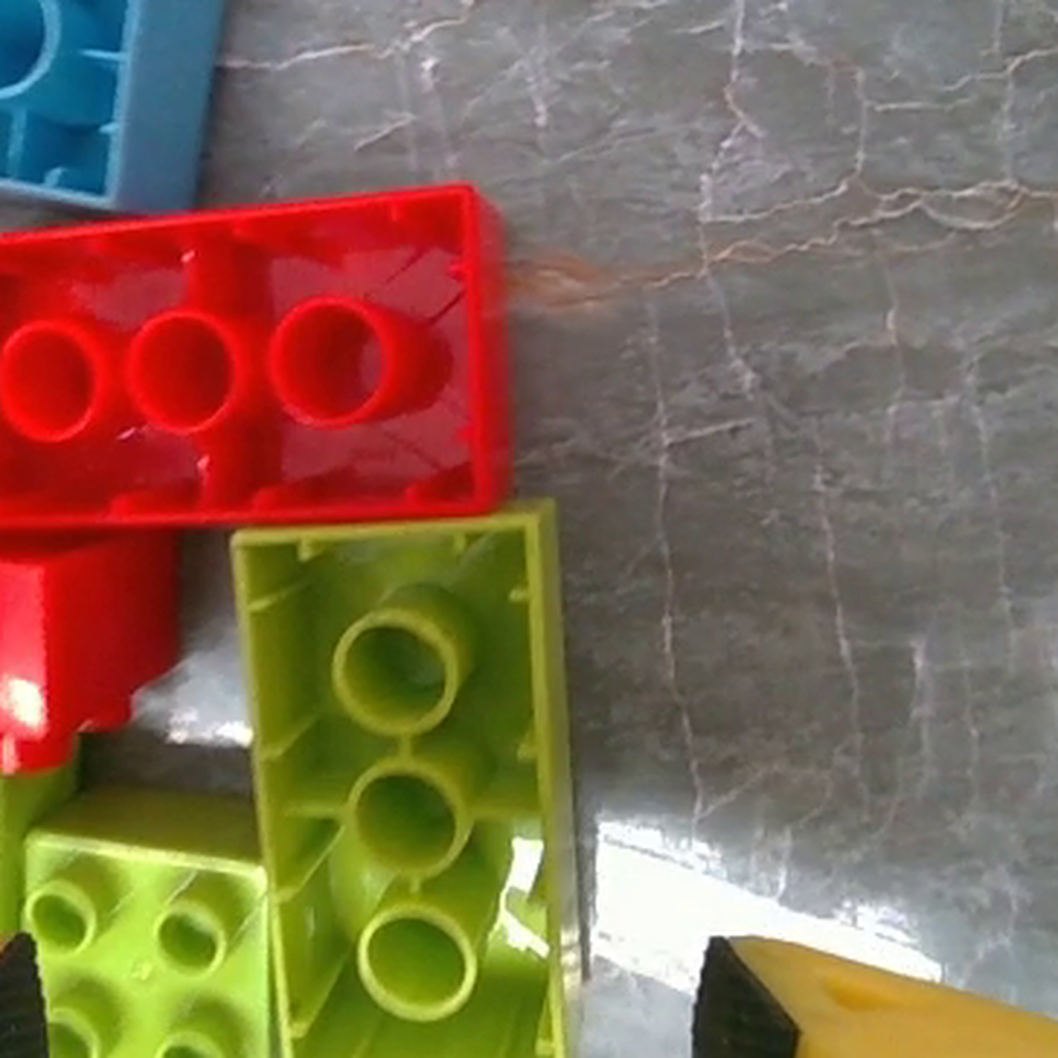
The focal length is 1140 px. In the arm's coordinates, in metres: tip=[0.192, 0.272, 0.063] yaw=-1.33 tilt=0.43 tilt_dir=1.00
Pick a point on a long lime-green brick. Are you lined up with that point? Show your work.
Long lime-green brick: pixel (405, 803)
Going straight down, the gripper lands at: (447, 856)
Offset right in the picture ≈ -0.006 m
Offset up in the picture ≈ 0.004 m
Picture right, in the arm's axes = (cos(yaw), sin(yaw)) = (cos(-1.33), sin(-1.33)) = (0.238, -0.971)
Picture up, in the arm's axes = (-sin(yaw), cos(yaw)) = (0.971, 0.238)
Move = offset right × picture right + offset up × picture up = -0.006 × (0.238, -0.971) + 0.004 × (0.971, 0.238) = (0.002, 0.007) m
Goal = tip + move = (0.192, 0.272) + (0.002, 0.007) = (0.194, 0.279) m
Distance to move = √(0.002² + 0.007²) = 0.007 m
Lined up (within 0.02 m)? 0.007 < 0.02, so yes
